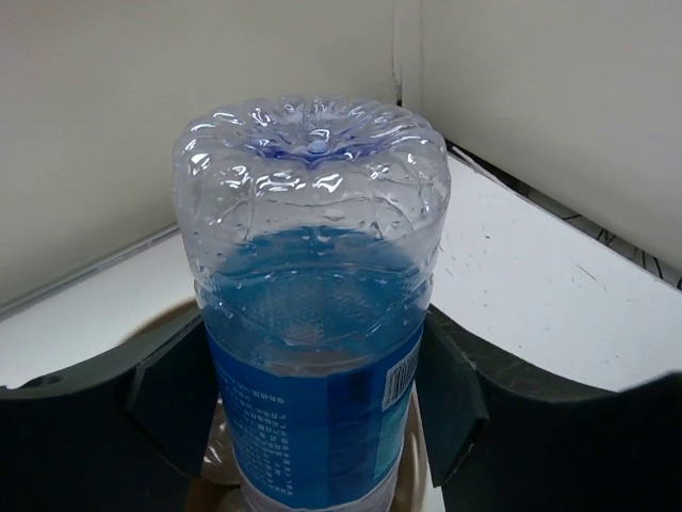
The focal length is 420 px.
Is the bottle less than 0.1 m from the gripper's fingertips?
yes

